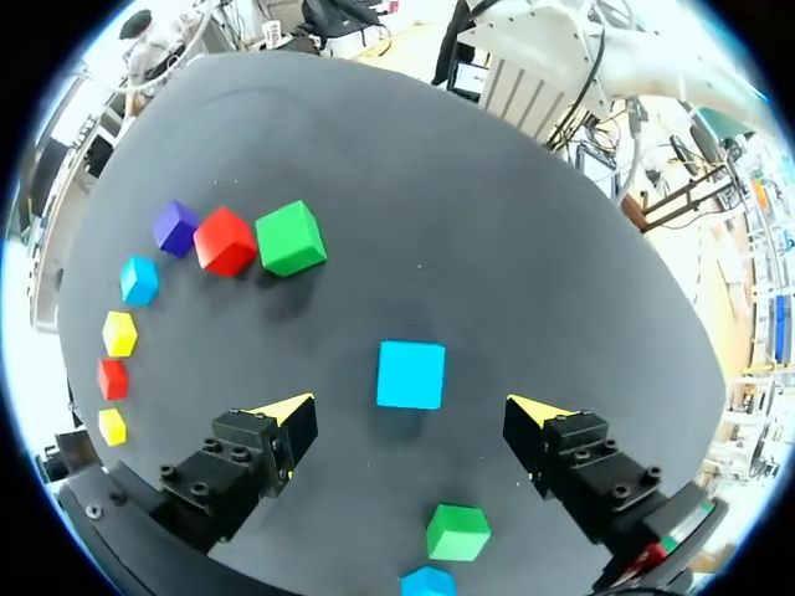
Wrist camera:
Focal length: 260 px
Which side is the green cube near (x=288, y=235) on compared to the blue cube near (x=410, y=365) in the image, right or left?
Left
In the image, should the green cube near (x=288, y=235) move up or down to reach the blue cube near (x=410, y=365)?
Down
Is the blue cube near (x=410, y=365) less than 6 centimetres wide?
Yes
